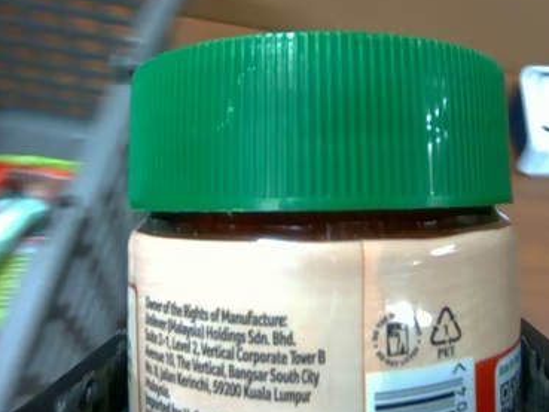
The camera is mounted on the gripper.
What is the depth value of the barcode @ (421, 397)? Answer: About 2.4 inches.
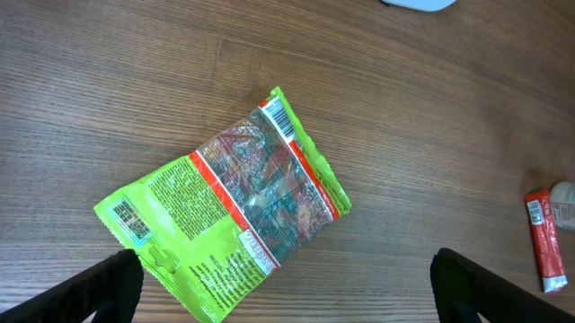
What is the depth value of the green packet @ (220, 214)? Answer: About 9.7 inches.
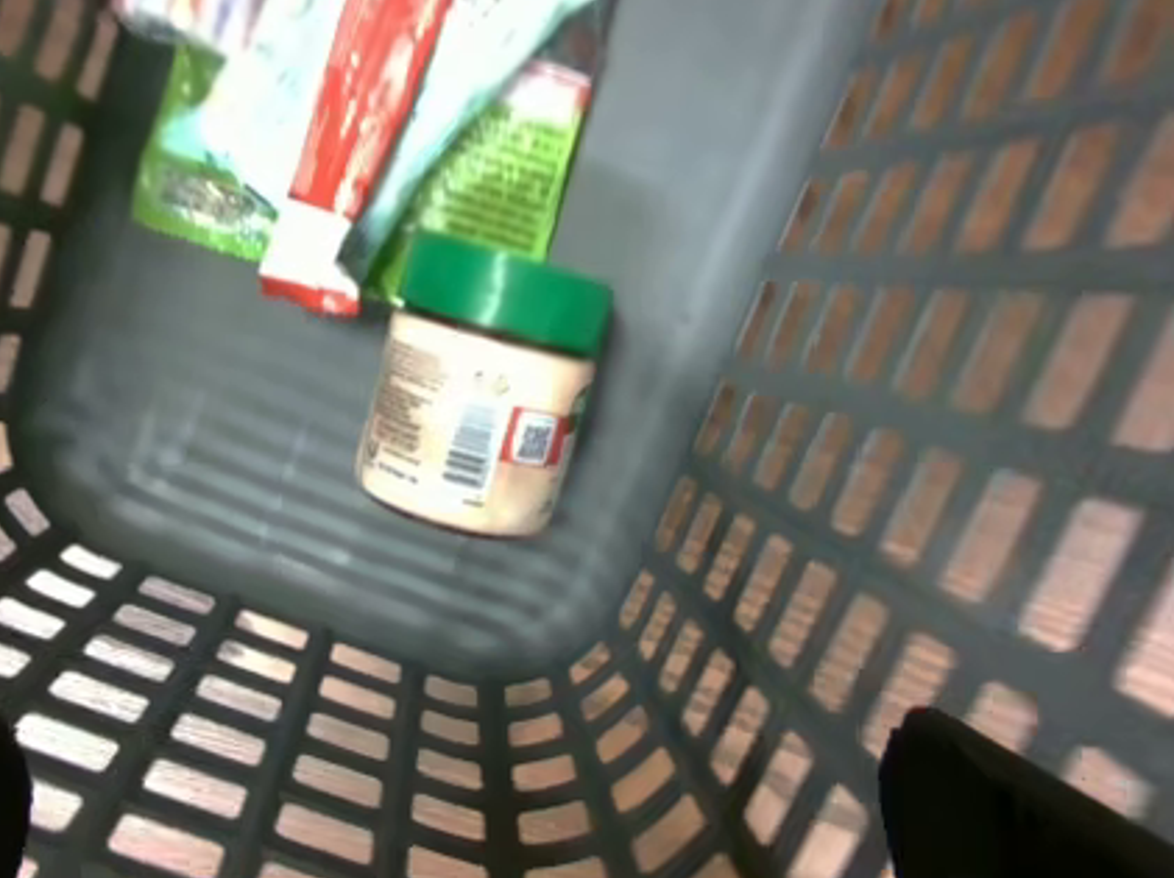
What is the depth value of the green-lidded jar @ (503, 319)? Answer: About 10.2 inches.
